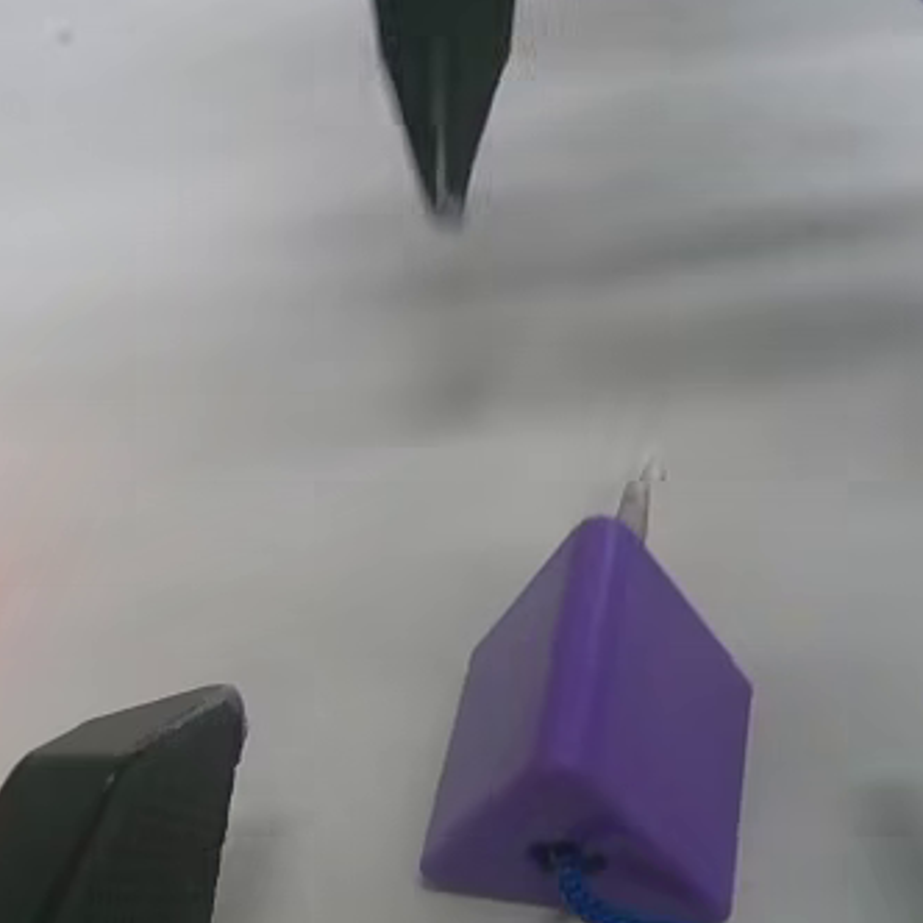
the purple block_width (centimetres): 3
